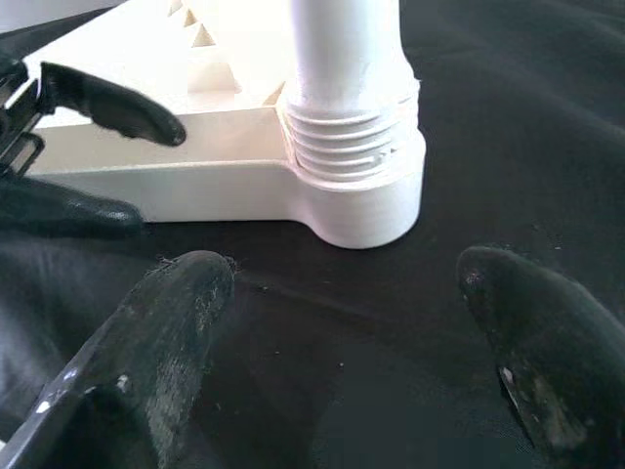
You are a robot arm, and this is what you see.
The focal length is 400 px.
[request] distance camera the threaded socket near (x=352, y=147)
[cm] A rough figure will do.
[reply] Roughly 15 cm
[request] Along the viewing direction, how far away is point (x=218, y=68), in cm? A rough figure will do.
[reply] Roughly 35 cm
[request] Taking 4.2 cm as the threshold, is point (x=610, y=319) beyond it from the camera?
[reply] Yes
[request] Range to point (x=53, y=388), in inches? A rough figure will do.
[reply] Roughly 2 in
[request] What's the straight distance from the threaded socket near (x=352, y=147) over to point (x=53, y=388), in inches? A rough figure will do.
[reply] Roughly 5 in
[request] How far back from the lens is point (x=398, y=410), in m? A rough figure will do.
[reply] Roughly 0.14 m
